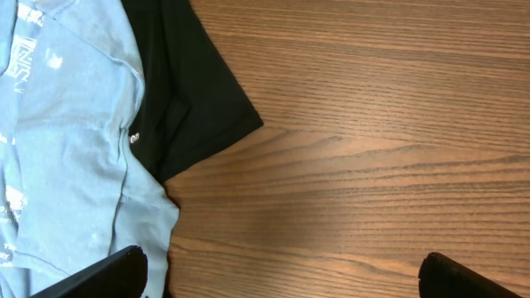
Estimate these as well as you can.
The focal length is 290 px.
### How far sideways must you move the gripper to be aligned with the cloth @ column 87, row 204? Tell me briefly.
Close to 18.3 cm left.

### Measured only along the gripper's pointing direction, how far away from the fingertips is the cloth @ column 87, row 204? Tell me briefly.
Roughly 14.9 cm ahead of the tips.

